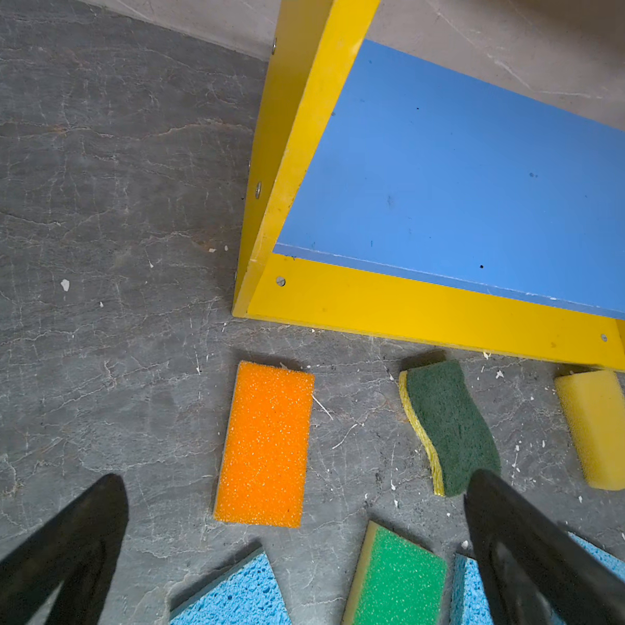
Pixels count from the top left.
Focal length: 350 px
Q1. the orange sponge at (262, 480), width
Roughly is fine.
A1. Approx. 7 centimeters

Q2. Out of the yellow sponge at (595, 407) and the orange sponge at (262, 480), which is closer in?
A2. The orange sponge

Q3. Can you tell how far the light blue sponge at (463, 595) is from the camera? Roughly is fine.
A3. Approx. 30 centimeters

